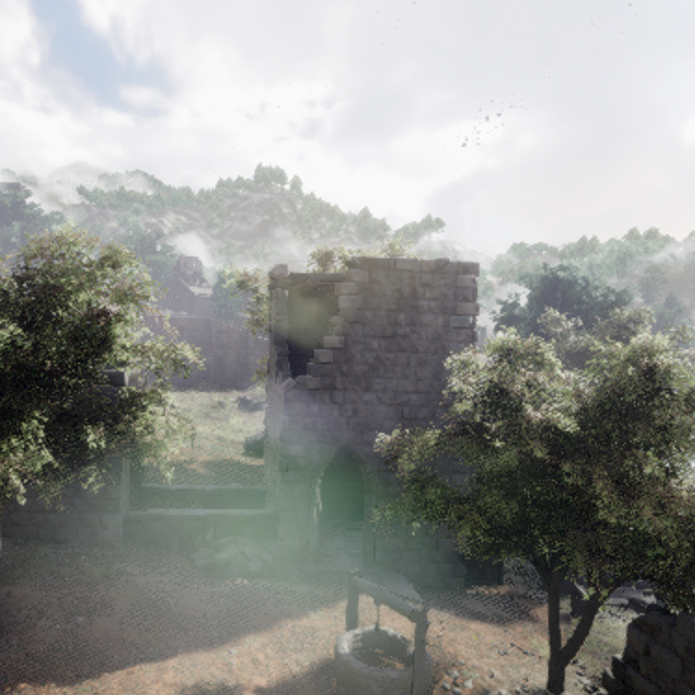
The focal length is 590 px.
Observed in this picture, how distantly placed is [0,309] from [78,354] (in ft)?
7.61

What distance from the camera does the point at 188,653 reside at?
1204 cm

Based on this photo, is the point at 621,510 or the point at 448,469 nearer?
the point at 621,510

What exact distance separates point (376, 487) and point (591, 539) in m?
8.68

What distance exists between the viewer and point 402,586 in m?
17.5

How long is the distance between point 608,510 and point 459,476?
848cm

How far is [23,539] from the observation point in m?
16.0

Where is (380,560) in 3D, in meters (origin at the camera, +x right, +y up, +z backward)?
(0.93, -6.75, -18.67)

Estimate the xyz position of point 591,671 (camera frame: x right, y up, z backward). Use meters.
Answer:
(5.87, -7.97, -14.91)

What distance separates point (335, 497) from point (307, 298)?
8105mm

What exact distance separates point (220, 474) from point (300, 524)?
380 inches

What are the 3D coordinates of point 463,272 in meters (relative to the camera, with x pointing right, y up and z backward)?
(3.53, 2.28, -19.08)

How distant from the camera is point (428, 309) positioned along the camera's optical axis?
18.9 m

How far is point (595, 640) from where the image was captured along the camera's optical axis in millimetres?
17281

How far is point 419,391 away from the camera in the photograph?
18.8 m

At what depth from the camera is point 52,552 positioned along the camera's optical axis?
1542 cm

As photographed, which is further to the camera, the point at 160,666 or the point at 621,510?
the point at 160,666

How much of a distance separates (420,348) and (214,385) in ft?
113

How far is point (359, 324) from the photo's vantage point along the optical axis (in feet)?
60.4

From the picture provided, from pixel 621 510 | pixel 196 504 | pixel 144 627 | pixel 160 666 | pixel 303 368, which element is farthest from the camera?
pixel 303 368

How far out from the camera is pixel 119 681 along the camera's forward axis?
1065cm

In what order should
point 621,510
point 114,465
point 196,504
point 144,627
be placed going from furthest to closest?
1. point 196,504
2. point 114,465
3. point 144,627
4. point 621,510
